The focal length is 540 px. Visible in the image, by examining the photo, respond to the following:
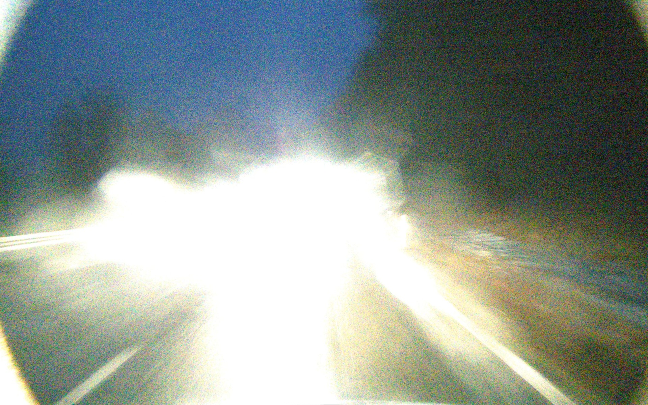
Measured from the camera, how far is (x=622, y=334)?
228 inches

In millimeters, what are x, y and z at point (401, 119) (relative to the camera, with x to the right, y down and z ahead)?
(4806, -5043, 36388)

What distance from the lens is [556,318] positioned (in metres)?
6.86

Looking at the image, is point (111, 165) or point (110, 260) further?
point (111, 165)

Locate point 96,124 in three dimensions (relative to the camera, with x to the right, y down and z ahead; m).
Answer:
(-24.36, -7.45, 57.01)

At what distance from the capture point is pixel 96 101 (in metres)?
56.7

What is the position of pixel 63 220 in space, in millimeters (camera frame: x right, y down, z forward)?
(-22758, 1739, 46744)

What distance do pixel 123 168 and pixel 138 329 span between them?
5383 cm

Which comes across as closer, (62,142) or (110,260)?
(110,260)

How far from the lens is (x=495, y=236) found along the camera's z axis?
57.8 feet

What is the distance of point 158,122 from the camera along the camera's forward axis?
7352cm

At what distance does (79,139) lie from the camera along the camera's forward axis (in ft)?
186

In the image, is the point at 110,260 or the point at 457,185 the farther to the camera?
the point at 457,185

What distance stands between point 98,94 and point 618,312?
59.2 meters

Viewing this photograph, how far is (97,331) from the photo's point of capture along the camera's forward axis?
20.7ft

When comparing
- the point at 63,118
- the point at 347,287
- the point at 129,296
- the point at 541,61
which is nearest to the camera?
the point at 129,296

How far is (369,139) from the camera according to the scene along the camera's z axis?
54520 millimetres

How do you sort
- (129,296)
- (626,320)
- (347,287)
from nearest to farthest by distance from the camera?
(626,320) → (129,296) → (347,287)

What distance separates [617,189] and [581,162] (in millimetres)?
1224

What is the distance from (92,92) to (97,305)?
55.5 metres

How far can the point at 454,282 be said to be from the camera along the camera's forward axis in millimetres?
9597

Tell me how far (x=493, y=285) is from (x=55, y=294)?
7297mm

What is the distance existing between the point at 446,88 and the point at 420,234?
654 centimetres
